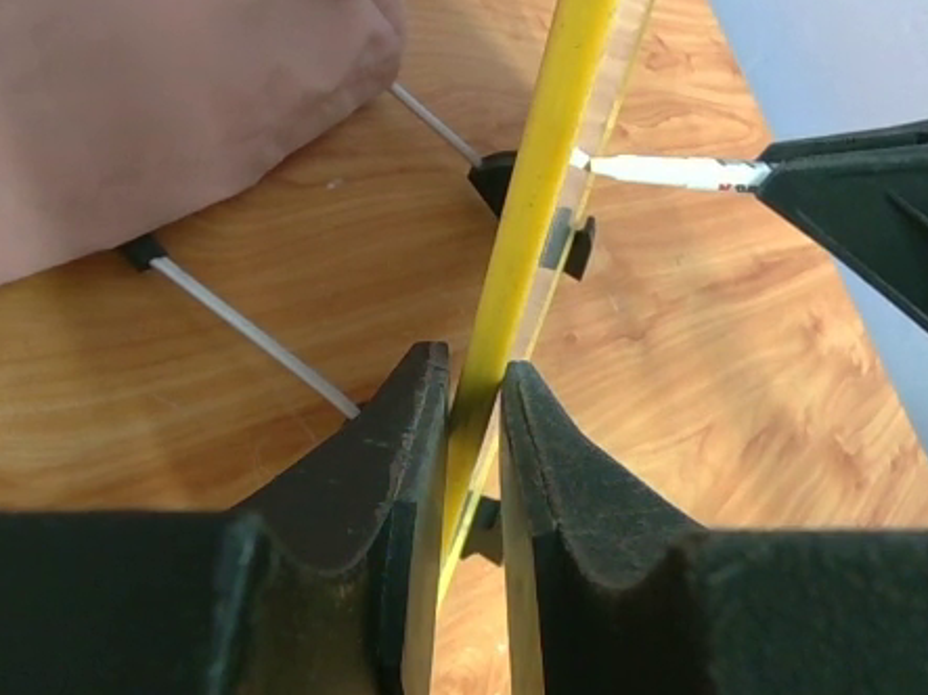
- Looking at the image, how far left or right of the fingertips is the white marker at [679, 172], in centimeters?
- right: 6.0 cm
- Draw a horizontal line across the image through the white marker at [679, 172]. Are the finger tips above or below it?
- below
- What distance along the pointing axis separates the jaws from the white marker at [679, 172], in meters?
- 0.115 m
